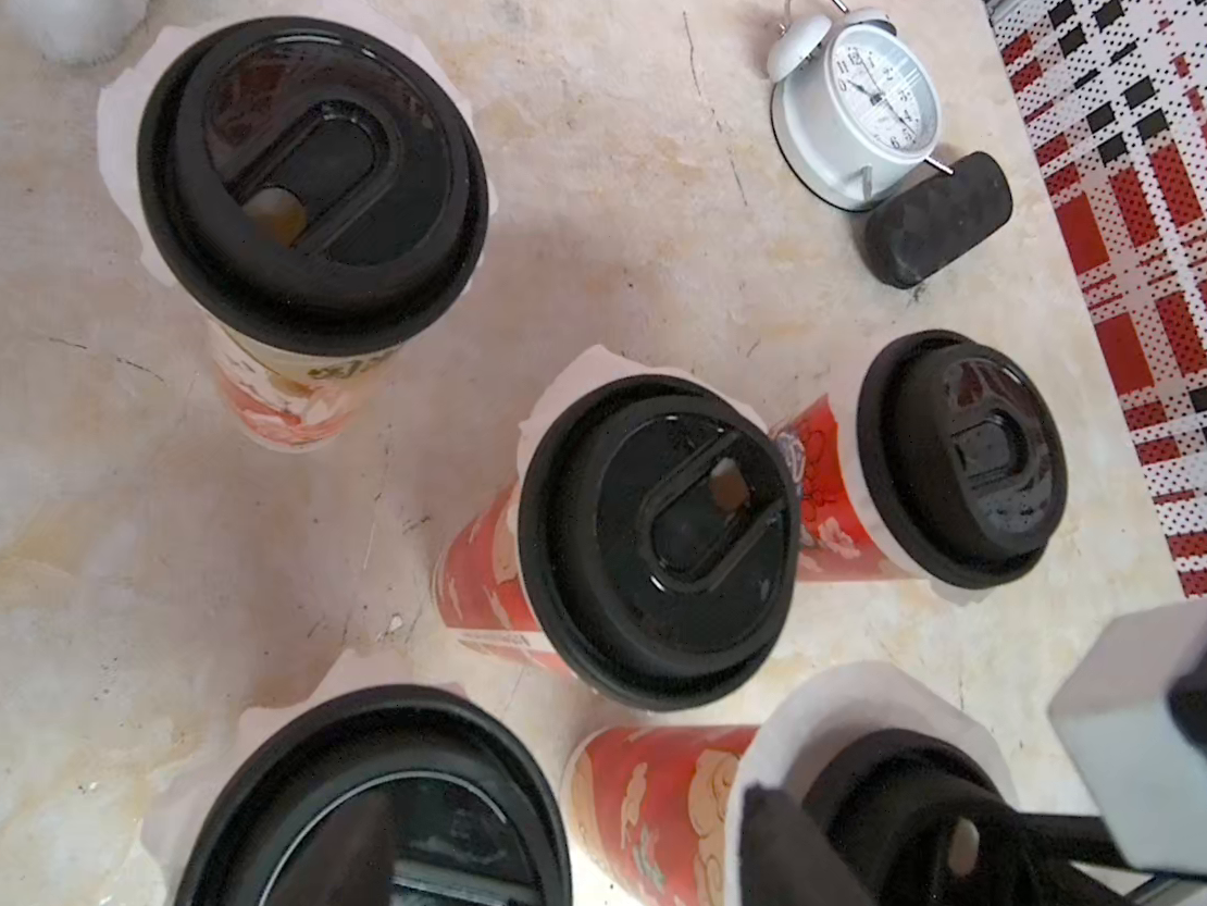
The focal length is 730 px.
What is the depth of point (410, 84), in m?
0.20
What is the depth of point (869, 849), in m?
0.19
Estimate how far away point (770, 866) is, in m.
0.08
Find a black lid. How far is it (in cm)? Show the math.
Pixel: (308, 153)
Edges: (313, 20), (313, 354)
Apparent size = 354 - 20 = 334 px
Physical size ≈ 8.1 cm
Depth = focal length * physical size / apparent size = 730 * 8.1 / 334 = 17.7 cm
